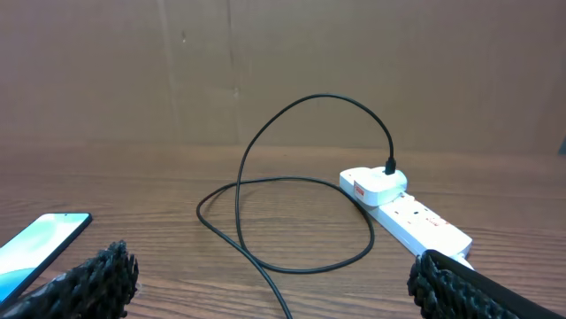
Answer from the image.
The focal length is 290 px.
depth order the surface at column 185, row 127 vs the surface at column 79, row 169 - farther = The surface at column 185, row 127.
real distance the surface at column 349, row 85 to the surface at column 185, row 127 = 37.4 cm.
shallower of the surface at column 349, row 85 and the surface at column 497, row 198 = The surface at column 497, row 198.
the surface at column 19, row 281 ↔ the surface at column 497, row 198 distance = 63.7 cm.
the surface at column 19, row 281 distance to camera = 30.8 cm.
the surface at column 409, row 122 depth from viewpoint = 59.2 cm.
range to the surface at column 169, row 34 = 57.9 cm.
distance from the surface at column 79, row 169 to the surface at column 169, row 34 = 32.3 cm.
